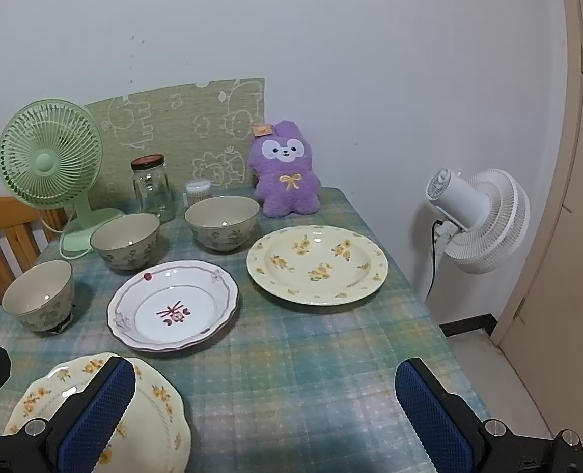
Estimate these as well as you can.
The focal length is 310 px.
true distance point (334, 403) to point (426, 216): 0.76 m.
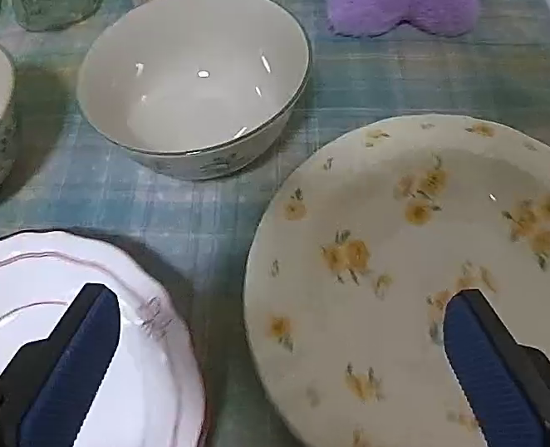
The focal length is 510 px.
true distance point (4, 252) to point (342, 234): 0.18 m.
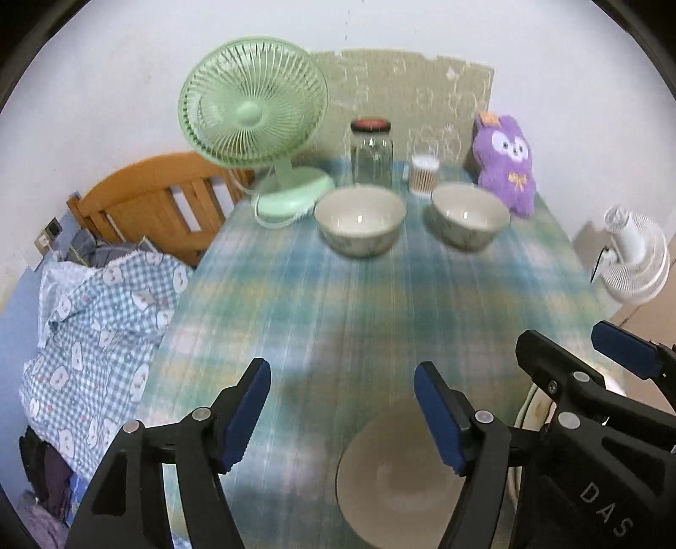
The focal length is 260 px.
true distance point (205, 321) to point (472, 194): 0.45 m.
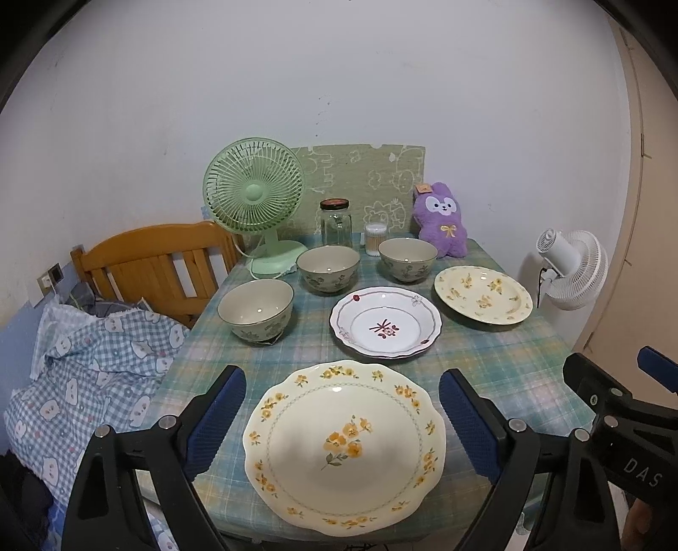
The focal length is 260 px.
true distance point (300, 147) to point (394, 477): 0.75 m.
